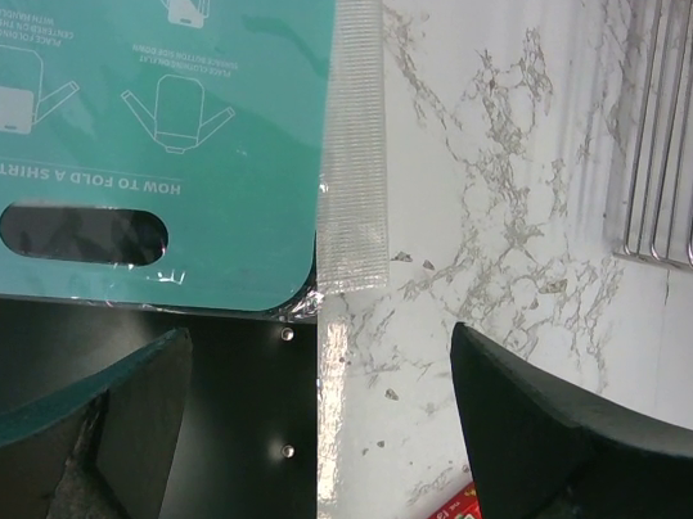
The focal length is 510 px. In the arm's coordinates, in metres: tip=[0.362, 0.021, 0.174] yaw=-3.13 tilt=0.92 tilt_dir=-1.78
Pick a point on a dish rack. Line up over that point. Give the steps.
Dish rack: pixel (670, 192)
Going straight down, the gripper lands at: (250, 312)
Offset right in the image ≈ 0.340 m
Offset up in the image ≈ 0.090 m
Image right, in the arm's axes = (cos(yaw), sin(yaw)) = (cos(-3.13), sin(-3.13)) = (-1.000, -0.012)
Image up, in the arm's axes = (-sin(yaw), cos(yaw)) = (0.012, -1.000)
Move = offset right × image right + offset up × image up = 0.340 × (-1.000, -0.012) + 0.090 × (0.012, -1.000) = (-0.339, -0.094) m
Goal = tip + move = (0.362, 0.021) + (-0.339, -0.094) = (0.023, -0.073) m
Length of the move = √((-0.339)² + (-0.094)²) = 0.352 m
Lined up before moving (within 0.02 m)? 0.352 ≥ 0.02, so no
